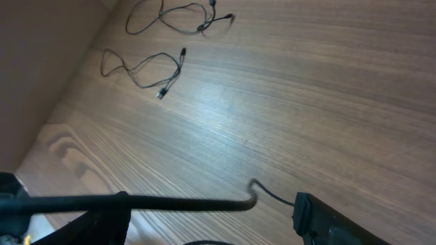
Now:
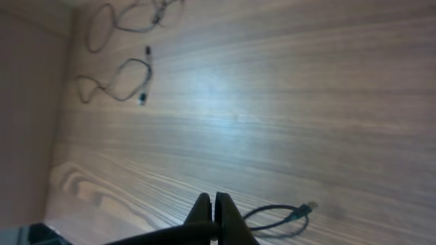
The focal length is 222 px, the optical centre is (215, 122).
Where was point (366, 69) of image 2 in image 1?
[377, 141]
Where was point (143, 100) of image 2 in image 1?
[162, 94]
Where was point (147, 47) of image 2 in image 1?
[184, 48]
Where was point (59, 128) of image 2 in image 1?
[68, 89]
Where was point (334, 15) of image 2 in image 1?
[363, 85]
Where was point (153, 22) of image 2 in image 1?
[198, 29]
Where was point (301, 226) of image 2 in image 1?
out of view
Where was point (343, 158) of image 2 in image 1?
hidden
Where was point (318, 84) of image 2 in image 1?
[331, 139]
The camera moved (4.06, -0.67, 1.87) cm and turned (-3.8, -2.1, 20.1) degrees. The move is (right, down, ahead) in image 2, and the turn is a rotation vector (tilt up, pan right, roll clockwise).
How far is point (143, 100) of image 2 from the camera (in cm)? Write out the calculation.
In image 1: (162, 94)
Lens distortion: small
With the camera's turn undone = (162, 94) rotated by (3.8, 2.1, -20.1) degrees = (161, 98)
Disparity in x = 161 - 143 = 18 px
Pixels from centre = 161 - 215 = -54 px
Depth = (focal length · move right - pixels from centre · move ahead) / disparity = (222 · 4.06 - (-54) · 1.87) / 18 = (901.32 - (-100.98)) / 18 = 1002.3 / 18 = 55.7 cm
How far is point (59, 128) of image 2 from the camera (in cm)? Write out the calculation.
In image 1: (68, 89)
Lens distortion: small
With the camera's turn undone = (68, 89) rotated by (3.8, 2.1, -20.1) degrees = (74, 125)
Disparity in x = 74 - 59 = 15 px
Pixels from centre = 74 - 215 = -141 px
Depth = (focal length · move right - pixels from centre · move ahead) / disparity = (222 · 4.06 - (-141) · 1.87) / 15 = (901.32 - (-263.67)) / 15 = 1164.99 / 15 = 77.7 cm
